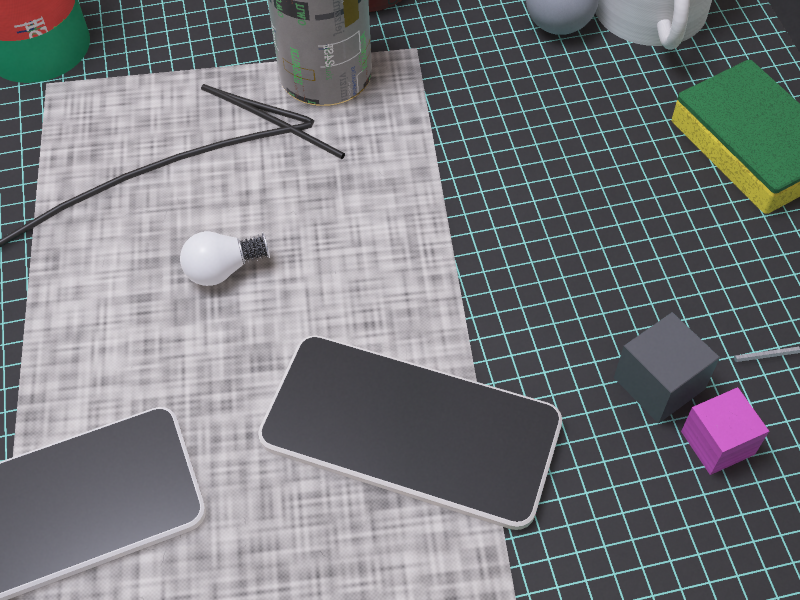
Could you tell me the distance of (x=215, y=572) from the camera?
0.562 m

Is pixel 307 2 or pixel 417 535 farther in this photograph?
pixel 307 2

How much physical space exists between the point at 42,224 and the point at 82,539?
22.6 centimetres

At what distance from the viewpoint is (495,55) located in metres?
0.772

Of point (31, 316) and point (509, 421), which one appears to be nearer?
point (509, 421)

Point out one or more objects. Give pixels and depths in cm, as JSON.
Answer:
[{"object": "block", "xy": [665, 367], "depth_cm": 58.5}]

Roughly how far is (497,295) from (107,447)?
0.247 metres

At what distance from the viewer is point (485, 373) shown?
62.7 centimetres

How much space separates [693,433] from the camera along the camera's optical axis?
590 mm

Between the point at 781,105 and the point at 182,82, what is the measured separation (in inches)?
16.21

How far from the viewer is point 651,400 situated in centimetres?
59.9

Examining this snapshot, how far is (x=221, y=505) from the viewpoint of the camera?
1.912 feet

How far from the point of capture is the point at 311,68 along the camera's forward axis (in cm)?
71.1

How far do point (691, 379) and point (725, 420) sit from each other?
0.028 meters

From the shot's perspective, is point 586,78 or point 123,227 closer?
point 123,227

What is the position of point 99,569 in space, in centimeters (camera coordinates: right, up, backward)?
(-15.9, -14.3, -56.4)

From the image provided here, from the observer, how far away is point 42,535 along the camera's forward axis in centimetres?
56.6

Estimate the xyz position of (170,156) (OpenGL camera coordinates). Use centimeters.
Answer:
(-15.4, 9.6, -71.6)
